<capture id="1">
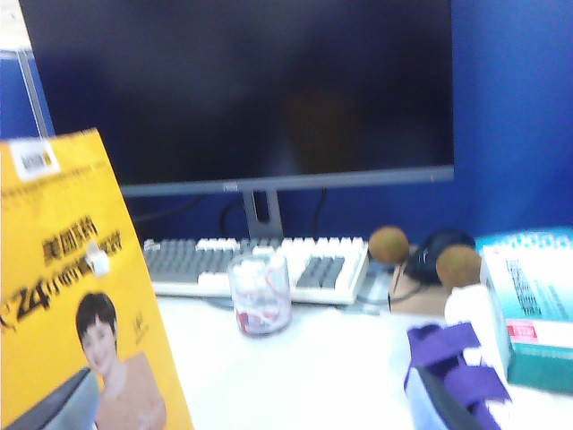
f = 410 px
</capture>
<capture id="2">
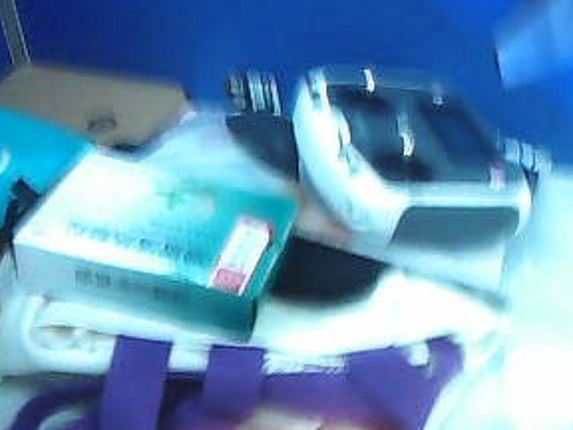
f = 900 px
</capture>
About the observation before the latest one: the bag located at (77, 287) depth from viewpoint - 22.2 centimeters
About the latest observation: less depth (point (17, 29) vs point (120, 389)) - Point (120, 389)
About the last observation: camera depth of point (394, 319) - 58.1 centimeters
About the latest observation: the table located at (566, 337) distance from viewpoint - 62.1 centimeters
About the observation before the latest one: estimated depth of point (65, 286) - 21.3 centimeters
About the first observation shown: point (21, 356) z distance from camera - 17.9 centimeters
